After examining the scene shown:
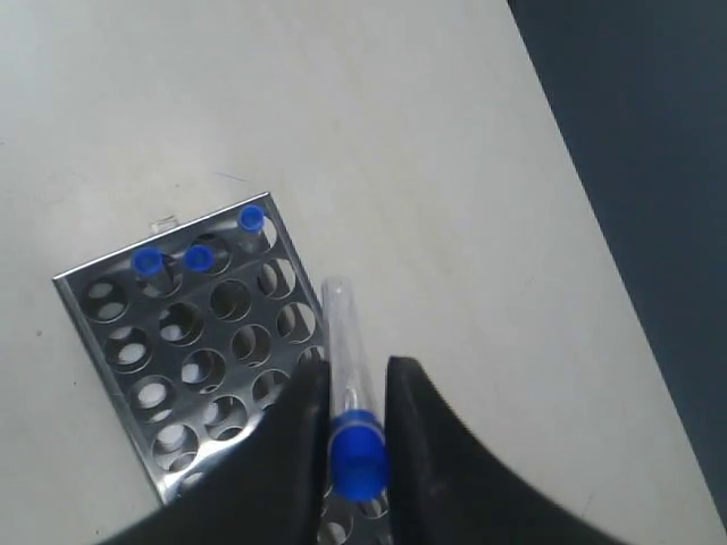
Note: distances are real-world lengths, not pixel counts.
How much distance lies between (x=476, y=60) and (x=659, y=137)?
0.205 m

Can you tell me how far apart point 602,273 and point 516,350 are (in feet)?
0.393

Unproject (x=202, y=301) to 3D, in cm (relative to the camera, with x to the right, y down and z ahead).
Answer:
(-7.9, 2.6, 27.8)

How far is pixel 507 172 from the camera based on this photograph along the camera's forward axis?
1.568 feet

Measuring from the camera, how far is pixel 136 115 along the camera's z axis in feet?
1.168

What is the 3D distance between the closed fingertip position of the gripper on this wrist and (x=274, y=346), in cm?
17.9

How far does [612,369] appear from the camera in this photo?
50.4cm

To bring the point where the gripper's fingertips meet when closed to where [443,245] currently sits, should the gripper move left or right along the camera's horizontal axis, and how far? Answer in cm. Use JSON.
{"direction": "right", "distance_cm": 6.5}

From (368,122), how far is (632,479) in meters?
0.387

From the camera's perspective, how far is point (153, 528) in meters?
0.061

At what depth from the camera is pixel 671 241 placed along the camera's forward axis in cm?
56.5

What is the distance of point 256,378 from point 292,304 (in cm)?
4.2

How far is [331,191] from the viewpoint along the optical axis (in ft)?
1.338

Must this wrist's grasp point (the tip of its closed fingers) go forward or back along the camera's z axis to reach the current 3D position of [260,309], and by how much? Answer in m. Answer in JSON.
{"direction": "forward", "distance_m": 0.170}

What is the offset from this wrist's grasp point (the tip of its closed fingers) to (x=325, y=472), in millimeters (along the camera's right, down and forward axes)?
(-6, 10, -16)

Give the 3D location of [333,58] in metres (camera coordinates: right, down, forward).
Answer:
(-0.021, -0.142, 0.419)

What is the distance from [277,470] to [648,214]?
1.942 feet

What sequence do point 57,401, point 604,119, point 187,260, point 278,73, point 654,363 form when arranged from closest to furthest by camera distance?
1. point 187,260
2. point 57,401
3. point 278,73
4. point 654,363
5. point 604,119

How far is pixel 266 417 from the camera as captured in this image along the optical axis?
0.090m

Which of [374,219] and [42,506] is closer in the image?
[42,506]

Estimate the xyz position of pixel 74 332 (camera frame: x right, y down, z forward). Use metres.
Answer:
(-0.167, 0.048, 0.328)

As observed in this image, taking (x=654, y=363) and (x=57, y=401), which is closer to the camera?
(x=57, y=401)

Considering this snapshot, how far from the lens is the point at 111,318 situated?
261 mm

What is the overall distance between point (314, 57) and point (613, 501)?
445 millimetres

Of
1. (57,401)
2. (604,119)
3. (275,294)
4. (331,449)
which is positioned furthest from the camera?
(604,119)

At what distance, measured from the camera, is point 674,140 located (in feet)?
1.727

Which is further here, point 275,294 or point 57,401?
point 57,401
